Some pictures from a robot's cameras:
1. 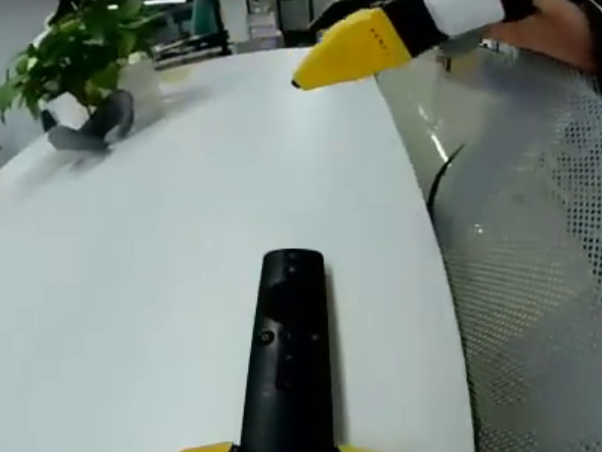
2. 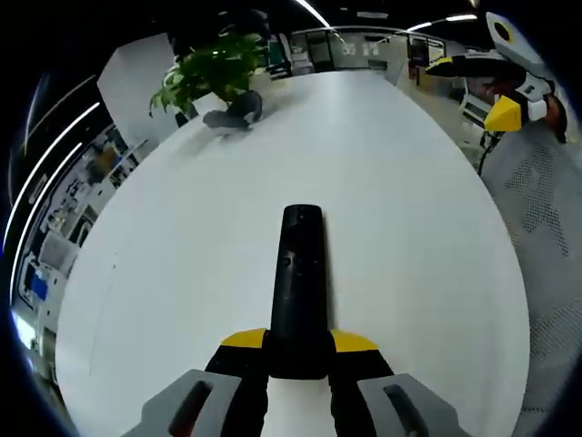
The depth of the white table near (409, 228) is 166 millimetres.
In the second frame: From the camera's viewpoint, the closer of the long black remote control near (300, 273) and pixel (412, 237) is the long black remote control near (300, 273).
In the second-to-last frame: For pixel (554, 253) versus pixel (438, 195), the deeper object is pixel (438, 195).
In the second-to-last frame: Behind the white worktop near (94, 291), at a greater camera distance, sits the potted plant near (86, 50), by 201 millimetres.
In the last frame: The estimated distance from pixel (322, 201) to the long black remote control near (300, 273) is 103 millimetres.
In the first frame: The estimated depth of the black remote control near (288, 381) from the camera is 117 millimetres.
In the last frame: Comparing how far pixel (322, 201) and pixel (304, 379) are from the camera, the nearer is pixel (304, 379).
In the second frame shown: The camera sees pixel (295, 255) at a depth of 142 millimetres.
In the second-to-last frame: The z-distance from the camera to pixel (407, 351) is 153 millimetres.
